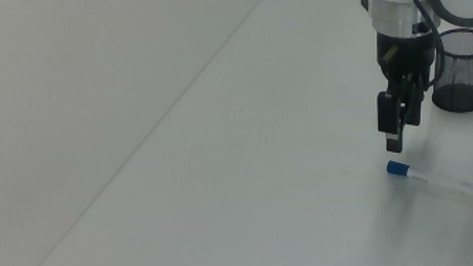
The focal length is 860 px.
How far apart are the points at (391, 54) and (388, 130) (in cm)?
10.0
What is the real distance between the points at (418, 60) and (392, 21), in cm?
6.5
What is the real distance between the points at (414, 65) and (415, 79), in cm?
5.7
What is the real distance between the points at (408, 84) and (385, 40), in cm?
7.3
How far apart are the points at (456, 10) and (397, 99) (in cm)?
18.4
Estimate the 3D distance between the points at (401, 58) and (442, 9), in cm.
15.0
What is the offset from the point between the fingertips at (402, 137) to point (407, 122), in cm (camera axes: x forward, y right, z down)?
2.7, 1.1, -2.3
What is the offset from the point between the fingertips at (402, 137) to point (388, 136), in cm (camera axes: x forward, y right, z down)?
-5.1, -2.7, 0.0
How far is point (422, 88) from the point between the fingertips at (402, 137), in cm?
7.5
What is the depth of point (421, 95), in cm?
119.4
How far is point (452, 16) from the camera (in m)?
0.95
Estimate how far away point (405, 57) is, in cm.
108.9
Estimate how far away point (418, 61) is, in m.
1.09
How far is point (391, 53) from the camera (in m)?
1.09
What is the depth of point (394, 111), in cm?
110.2
